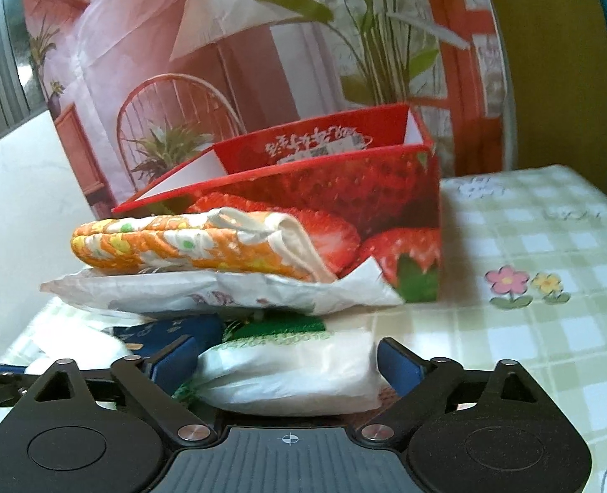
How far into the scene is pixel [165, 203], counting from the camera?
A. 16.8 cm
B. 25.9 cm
B
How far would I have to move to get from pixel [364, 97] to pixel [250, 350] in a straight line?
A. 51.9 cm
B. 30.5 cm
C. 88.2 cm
A
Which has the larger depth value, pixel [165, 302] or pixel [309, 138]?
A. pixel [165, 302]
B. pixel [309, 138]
B
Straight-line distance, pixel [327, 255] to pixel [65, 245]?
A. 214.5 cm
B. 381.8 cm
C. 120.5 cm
C
